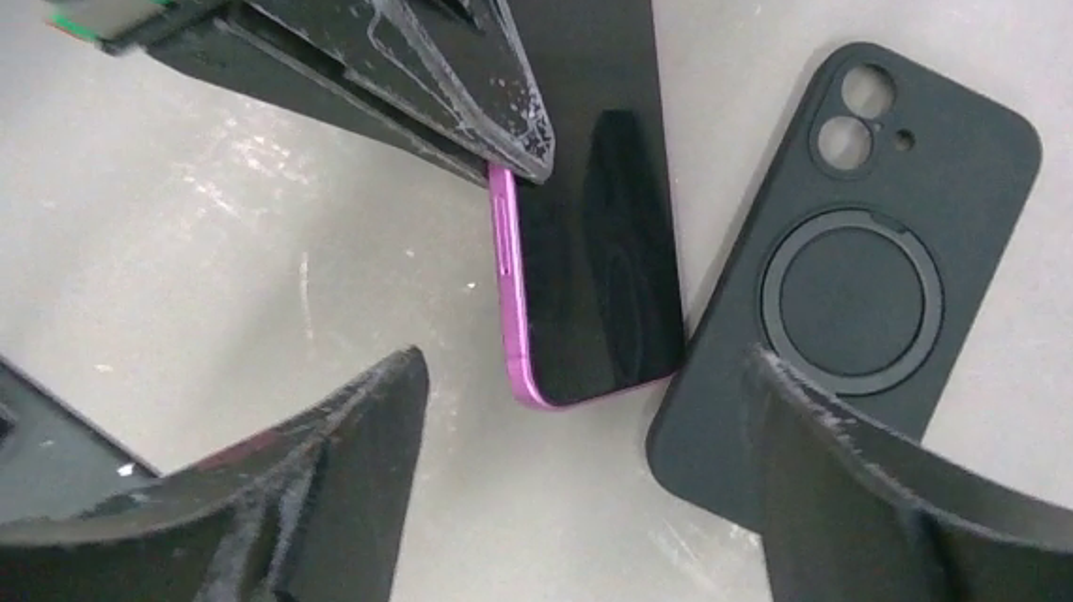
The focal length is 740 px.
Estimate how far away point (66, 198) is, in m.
0.223
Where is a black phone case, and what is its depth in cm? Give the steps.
Location: (859, 269)
Endpoints: (733, 251), (956, 352)
Size in the image = √((956 - 733)² + (352 - 251)²) = 245 px
Physical size ≈ 7.4 cm
Distance from the camera = focal length × physical size / size in the image = 740 × 7.4 / 245 = 22.4 cm
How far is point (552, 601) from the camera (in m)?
0.225
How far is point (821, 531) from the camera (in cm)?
9.7
